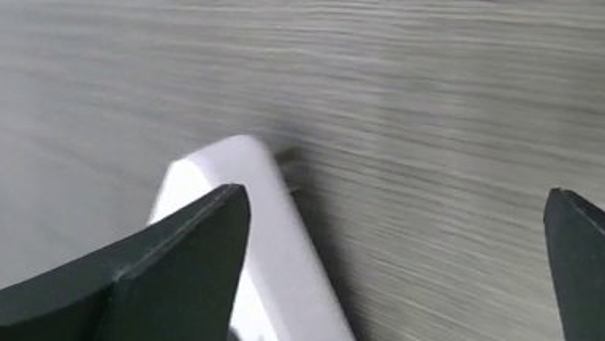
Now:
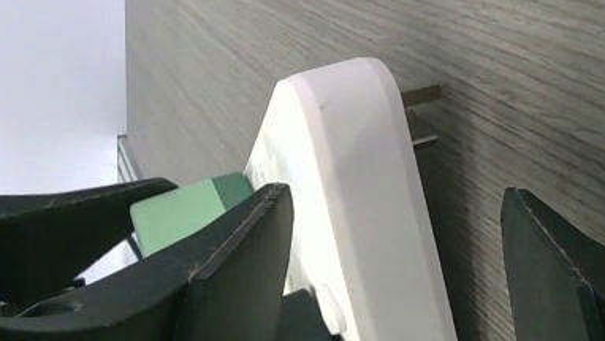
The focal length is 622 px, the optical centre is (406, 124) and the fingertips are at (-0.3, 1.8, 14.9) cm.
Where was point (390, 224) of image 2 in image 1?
[282, 250]
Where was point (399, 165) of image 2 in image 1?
[280, 207]
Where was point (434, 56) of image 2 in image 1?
[286, 129]
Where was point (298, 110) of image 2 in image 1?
[199, 176]
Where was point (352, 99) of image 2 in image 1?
[239, 162]
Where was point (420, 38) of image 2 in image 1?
[273, 118]
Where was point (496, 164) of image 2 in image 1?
[348, 196]
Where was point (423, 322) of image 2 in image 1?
[321, 319]
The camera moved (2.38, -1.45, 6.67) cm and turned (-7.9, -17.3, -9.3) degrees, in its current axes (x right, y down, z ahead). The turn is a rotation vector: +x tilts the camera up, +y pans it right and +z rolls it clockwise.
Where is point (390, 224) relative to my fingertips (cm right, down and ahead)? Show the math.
Same point in image 1: (282, 250)
Lens distortion: small
Without the rotation = (282, 250) rotated by (7.9, 17.3, 9.3) degrees = (460, 155)
Parallax in x = 460 - 390 = 70 px
Pixels from centre = 460 - 406 = 54 px
Depth = (focal length × move right - pixels from centre × move ahead) / parallax = (622 × 2.38 - 54 × 6.67) / 70 = (1480.36 - 360.18) / 70 = 1120.18 / 70 = 16.0 cm
Right of the camera = (x - centre x) × depth / focal length = (390 - 406) × 16.0 / 622 = -0.4 cm
Down from the camera = (y - centre y) × depth / focal length = (224 - 124) × 16.0 / 622 = 2.6 cm
From the fingertips = (right, down, depth) - fingertips = (-0.4, 2.6, 16.0) - (-0.3, 1.8, 14.9) = (-0.1, 0.8, 1.1) cm
Would the fingertips close on that exact spot? maybe
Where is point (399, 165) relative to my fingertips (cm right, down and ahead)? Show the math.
Same point in image 1: (280, 207)
Lens distortion: small
Without the rotation = (280, 207) rotated by (7.9, 17.3, 9.3) degrees = (465, 114)
Parallax in x = 465 - 399 = 66 px
Pixels from centre = 465 - 406 = 59 px
Depth = (focal length × move right - pixels from centre × move ahead) / parallax = (622 × 2.38 - 59 × 6.67) / 66 = (1480.36 - 393.53) / 66 = 1086.83 / 66 = 16.5 cm
Right of the camera = (x - centre x) × depth / focal length = (399 - 406) × 16.5 / 622 = -0.2 cm
Down from the camera = (y - centre y) × depth / focal length = (165 - 124) × 16.5 / 622 = 1.1 cm
From the fingertips = (right, down, depth) - fingertips = (-0.2, 1.1, 16.5) - (-0.3, 1.8, 14.9) = (0.1, -0.7, 1.6) cm
Would the fingertips close on that exact spot? no
